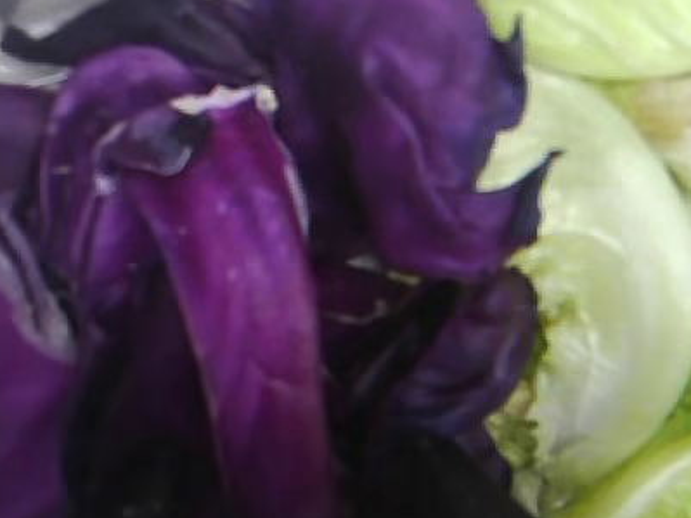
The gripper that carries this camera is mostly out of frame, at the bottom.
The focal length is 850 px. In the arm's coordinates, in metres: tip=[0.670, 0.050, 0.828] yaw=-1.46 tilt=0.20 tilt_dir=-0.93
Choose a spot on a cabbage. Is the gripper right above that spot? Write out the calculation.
Cabbage: at (257, 366)
Spot straight below the gripper: (297, 502)
Gap right in the picture ≈ -0.007 m
Gap up in the picture ≈ 0.023 m
Picture right, in the arm's axes = (cos(yaw), sin(yaw)) = (cos(-1.46), sin(-1.46)) = (0.111, -0.994)
Picture up, in the arm's axes = (-sin(yaw), cos(yaw)) = (0.994, 0.111)
Move = gap right · picture right + gap up · picture up = -0.007 · (0.111, -0.994) + 0.023 · (0.994, 0.111) = (0.022, 0.010) m
Target = tip + move = (0.670, 0.050) + (0.022, 0.010) = (0.692, 0.060) m
Distance to move = √(0.022² + 0.010²) = 0.024 m
Lined up (within 0.02 m)? 0.024 ≥ 0.02, so no
